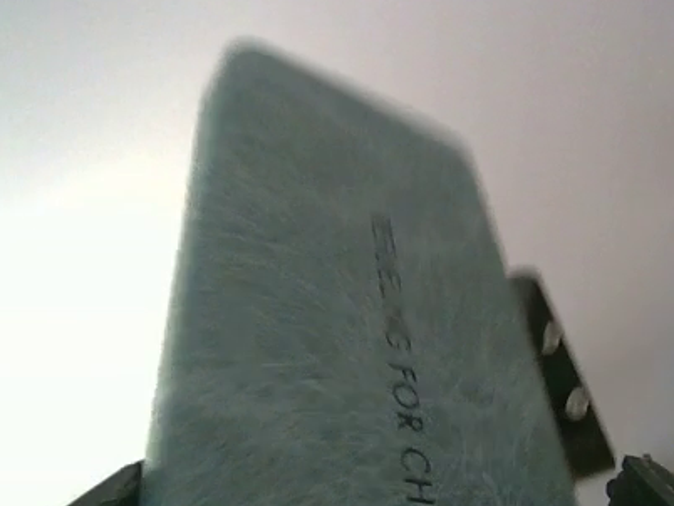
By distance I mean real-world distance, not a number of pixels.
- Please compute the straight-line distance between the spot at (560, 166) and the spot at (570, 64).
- About 11.9cm
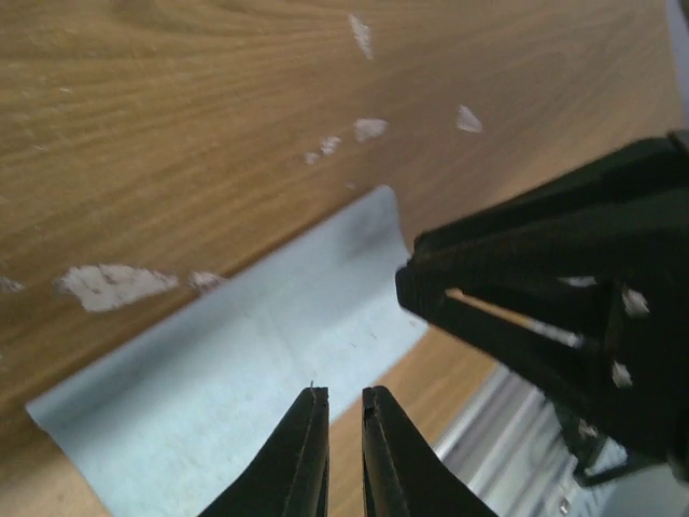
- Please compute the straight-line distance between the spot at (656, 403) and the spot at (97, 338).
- About 14.2cm
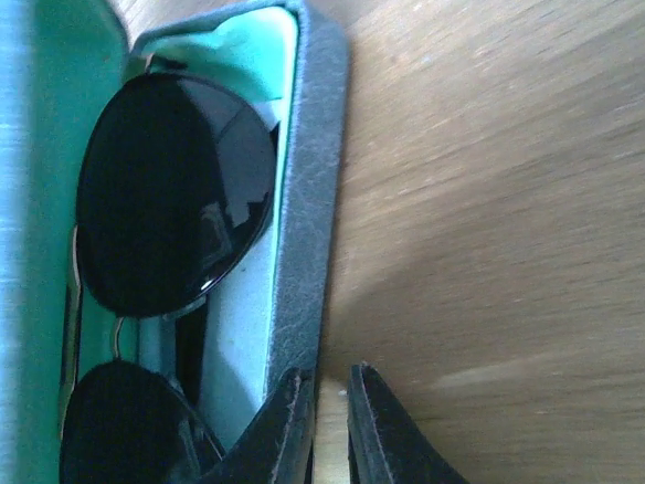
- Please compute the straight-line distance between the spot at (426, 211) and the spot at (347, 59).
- About 3.8cm
